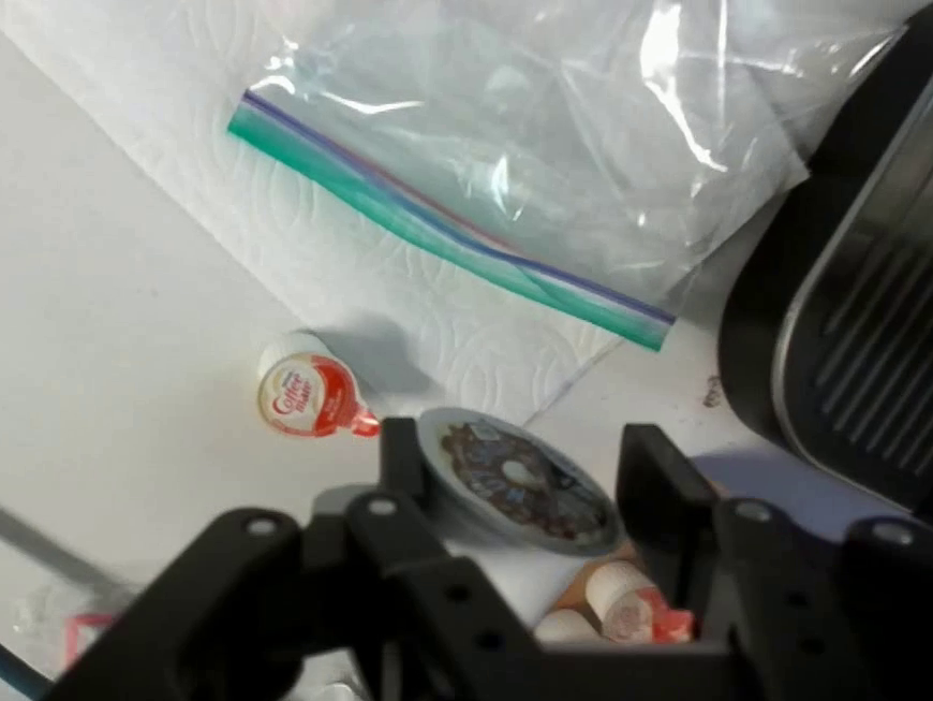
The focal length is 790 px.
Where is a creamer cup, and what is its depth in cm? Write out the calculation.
Pixel: (304, 393)
Edges: (257, 385), (357, 385)
Size in the image = 357 - 257 = 100 px
Real size ~ 3.4 cm
Depth = focal length * real size / size in the image = 790 * 3.4 / 100 = 26.9 cm
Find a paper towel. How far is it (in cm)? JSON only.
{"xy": [134, 76], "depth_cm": 24.8}
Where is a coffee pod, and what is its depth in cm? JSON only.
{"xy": [524, 484], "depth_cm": 16.7}
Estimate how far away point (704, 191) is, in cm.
30.2
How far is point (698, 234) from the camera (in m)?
0.31
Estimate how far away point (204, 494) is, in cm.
30.5
